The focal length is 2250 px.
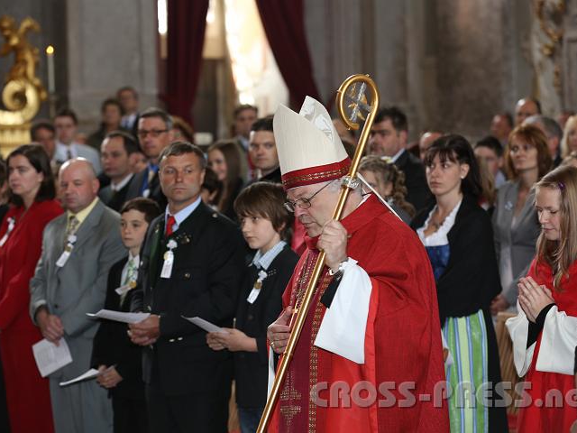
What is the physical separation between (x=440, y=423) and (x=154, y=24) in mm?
16292

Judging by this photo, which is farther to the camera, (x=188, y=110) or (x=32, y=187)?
(x=188, y=110)

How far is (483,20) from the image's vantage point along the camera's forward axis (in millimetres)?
27095

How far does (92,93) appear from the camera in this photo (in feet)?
74.8

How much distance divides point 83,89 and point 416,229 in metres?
11.9

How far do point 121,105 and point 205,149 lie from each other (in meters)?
7.07

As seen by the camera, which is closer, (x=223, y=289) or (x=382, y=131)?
(x=223, y=289)

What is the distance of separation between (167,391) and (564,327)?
101 inches

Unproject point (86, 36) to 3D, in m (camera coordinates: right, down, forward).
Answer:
(-2.05, -1.82, 22.83)

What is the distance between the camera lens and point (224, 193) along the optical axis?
14672 mm

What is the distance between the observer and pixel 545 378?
8641mm

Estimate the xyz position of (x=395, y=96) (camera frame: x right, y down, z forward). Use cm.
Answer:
(135, -151, 2848)

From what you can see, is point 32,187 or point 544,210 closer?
point 544,210

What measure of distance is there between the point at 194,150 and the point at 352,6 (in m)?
17.9

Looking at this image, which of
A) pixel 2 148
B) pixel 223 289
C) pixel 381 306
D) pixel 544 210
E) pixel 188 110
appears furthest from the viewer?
pixel 188 110

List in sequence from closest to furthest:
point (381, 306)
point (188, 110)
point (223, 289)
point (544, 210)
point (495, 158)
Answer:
point (381, 306) → point (544, 210) → point (223, 289) → point (495, 158) → point (188, 110)

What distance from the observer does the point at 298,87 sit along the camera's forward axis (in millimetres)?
27844

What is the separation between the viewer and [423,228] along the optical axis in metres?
11.3

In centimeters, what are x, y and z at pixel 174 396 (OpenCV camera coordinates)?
(-53, 83, 1044)

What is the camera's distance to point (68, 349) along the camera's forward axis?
12.2 metres

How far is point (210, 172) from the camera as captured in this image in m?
13.5

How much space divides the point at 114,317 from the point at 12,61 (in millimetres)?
13341

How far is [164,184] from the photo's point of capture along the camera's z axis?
1083 centimetres
